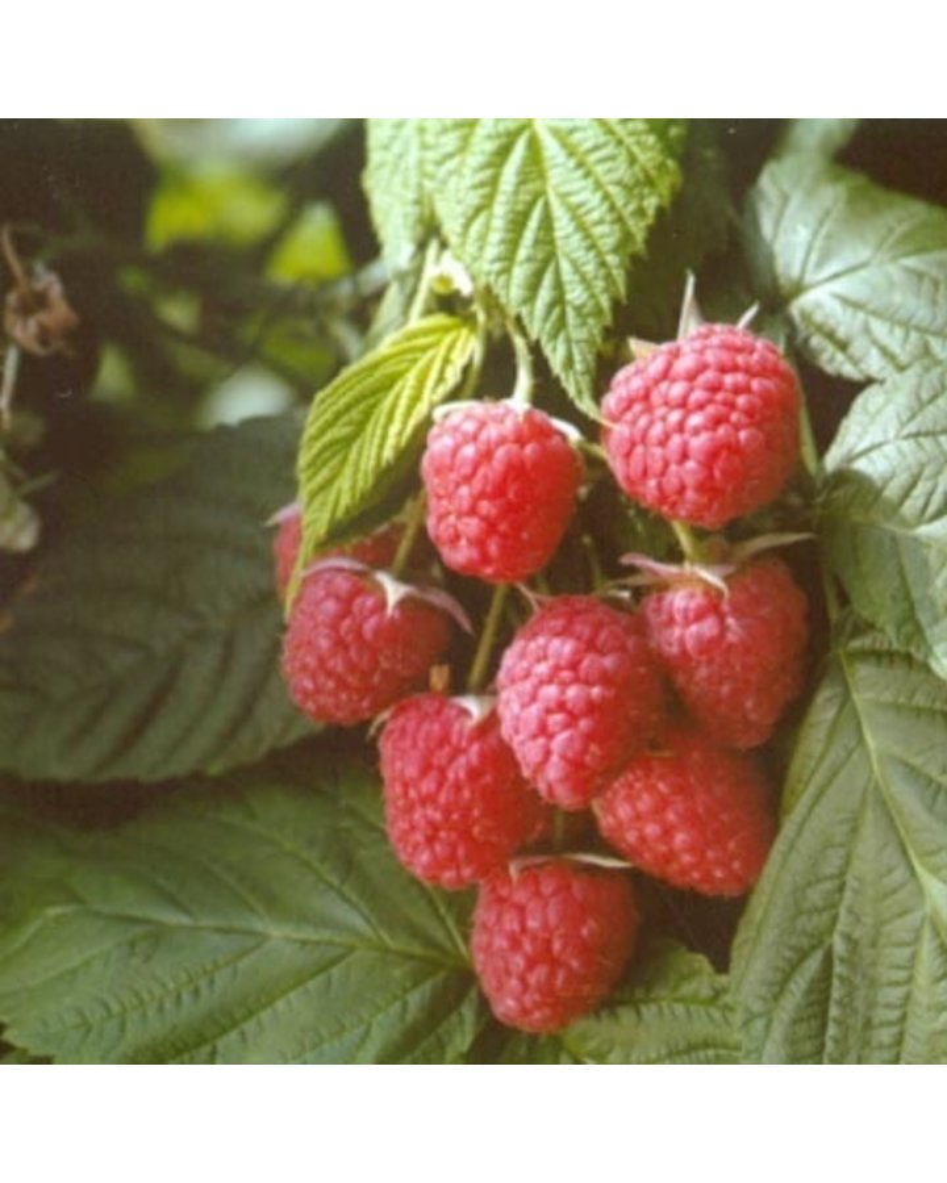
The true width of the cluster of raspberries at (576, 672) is 59 millimetres.
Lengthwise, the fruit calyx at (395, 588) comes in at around 20 millimetres.
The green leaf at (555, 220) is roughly 35 millimetres across.
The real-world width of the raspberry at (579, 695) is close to 19 millimetres.
